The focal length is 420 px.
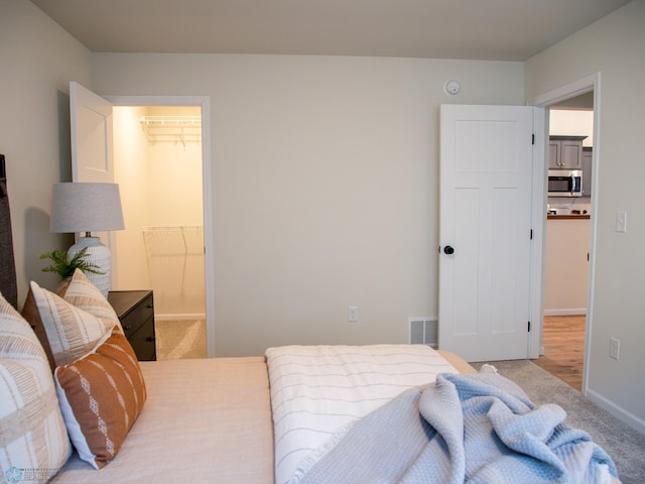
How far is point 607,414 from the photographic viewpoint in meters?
2.65

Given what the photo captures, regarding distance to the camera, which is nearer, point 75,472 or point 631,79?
point 75,472

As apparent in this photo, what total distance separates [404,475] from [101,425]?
858 millimetres

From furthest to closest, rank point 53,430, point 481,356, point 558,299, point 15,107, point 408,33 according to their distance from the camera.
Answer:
point 558,299 > point 481,356 > point 408,33 > point 15,107 > point 53,430

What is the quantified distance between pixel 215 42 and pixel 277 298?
6.59 feet

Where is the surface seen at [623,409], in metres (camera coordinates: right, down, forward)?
(1.83, 1.02, 2.57)

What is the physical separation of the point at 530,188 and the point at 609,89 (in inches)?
38.2

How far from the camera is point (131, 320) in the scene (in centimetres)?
246

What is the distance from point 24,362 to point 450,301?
9.84 feet

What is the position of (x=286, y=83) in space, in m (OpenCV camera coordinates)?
(-0.29, -1.27, 3.38)

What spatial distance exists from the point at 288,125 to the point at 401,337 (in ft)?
6.56

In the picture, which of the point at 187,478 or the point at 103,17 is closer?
the point at 187,478

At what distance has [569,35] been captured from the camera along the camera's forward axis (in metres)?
3.00

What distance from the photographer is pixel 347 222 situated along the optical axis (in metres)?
3.50

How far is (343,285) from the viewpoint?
11.6ft

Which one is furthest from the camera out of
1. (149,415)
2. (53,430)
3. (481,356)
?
(481,356)

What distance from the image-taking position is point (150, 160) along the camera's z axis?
193 inches

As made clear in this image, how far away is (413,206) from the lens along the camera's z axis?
3.55 meters

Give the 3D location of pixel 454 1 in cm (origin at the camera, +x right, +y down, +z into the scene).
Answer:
(77, -141, 248)

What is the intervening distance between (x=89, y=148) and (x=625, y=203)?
3453mm

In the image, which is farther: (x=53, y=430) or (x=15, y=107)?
(x=15, y=107)

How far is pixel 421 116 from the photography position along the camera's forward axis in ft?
11.5

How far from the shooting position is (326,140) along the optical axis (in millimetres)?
3443
